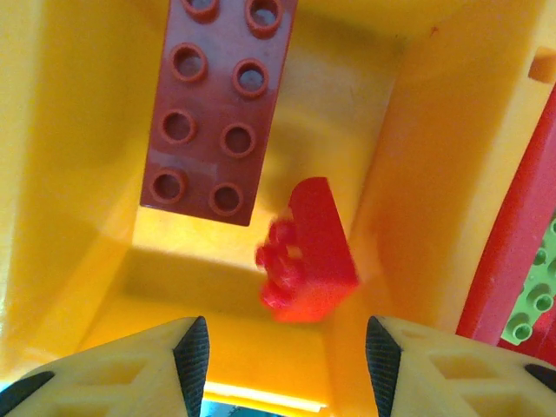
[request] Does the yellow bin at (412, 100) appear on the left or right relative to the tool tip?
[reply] right
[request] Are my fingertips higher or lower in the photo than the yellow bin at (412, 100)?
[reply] lower
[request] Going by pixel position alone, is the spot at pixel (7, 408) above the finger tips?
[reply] no
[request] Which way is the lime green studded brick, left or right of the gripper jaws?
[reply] right
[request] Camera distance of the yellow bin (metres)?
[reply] ~0.126 m
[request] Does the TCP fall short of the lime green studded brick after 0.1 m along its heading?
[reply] no
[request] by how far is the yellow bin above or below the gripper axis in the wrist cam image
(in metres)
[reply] up: 0.053 m
